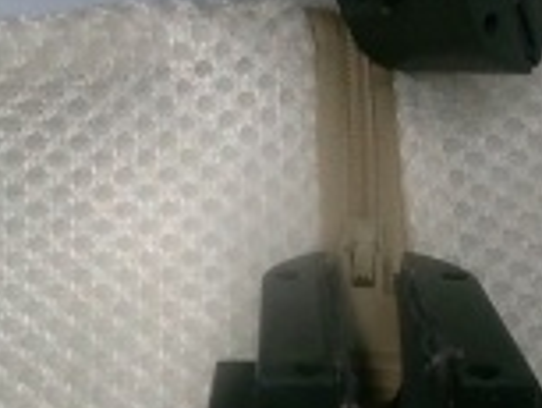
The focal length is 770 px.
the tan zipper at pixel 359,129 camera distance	12 centimeters
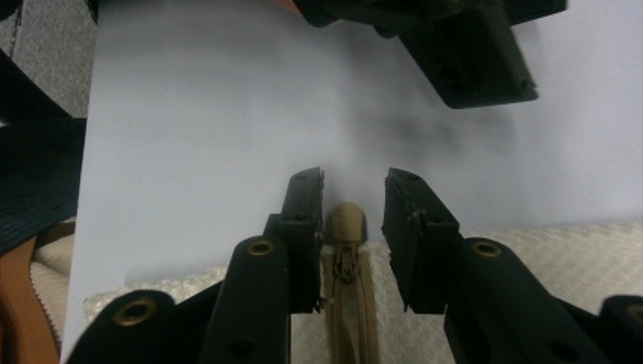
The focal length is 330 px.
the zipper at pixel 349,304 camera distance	10 centimeters
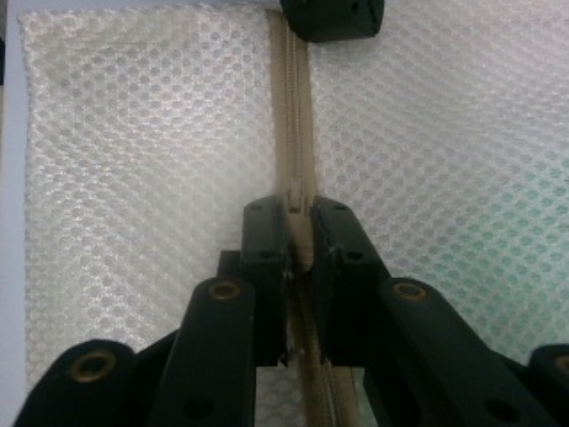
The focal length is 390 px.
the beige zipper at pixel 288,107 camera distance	11 centimeters
